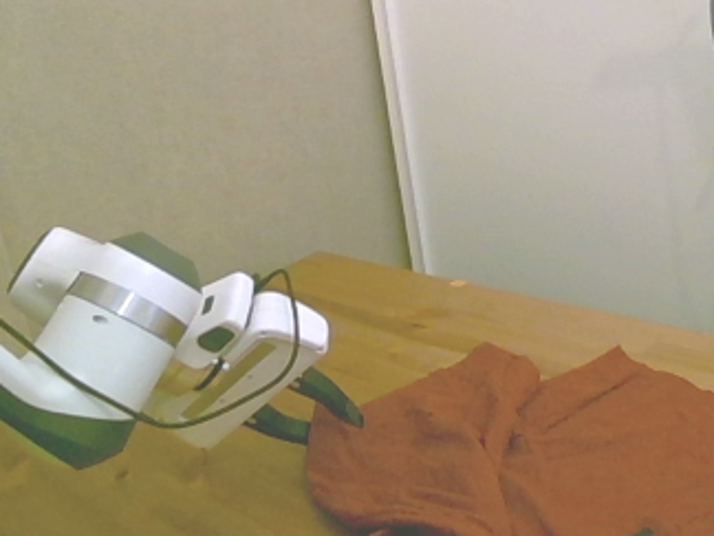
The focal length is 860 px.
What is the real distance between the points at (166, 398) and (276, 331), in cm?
14.8
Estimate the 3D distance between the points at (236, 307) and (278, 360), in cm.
7.3
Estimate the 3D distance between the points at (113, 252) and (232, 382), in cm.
20.3
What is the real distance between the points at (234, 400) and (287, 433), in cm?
7.4
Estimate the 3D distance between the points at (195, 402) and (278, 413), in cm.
8.5
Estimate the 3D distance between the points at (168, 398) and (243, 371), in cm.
8.1
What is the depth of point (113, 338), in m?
0.642
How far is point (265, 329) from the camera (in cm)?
76.1
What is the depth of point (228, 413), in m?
0.832
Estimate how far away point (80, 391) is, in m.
0.623
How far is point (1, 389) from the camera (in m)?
0.578
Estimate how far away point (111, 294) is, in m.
0.651
